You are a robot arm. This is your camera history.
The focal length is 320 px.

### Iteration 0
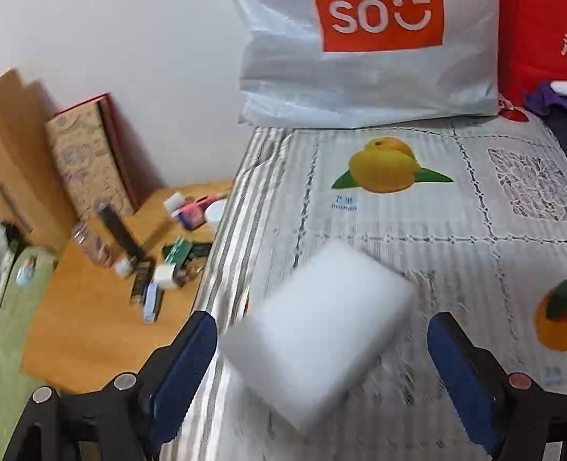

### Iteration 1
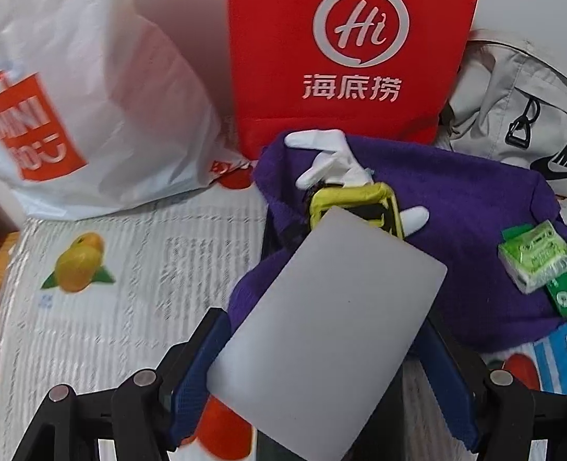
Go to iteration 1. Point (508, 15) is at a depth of 29 cm.
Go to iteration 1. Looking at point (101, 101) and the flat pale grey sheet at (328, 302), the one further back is point (101, 101).
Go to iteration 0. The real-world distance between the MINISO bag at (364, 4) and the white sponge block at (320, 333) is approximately 20 cm.
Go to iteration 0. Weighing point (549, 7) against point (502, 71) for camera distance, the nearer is point (549, 7).
